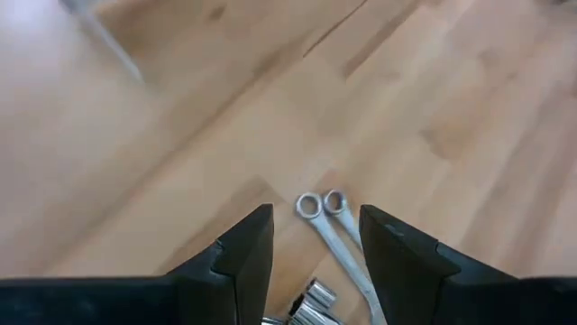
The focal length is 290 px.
| the silver wrench at pixel (317, 219) distance from fingertips | 133mm |
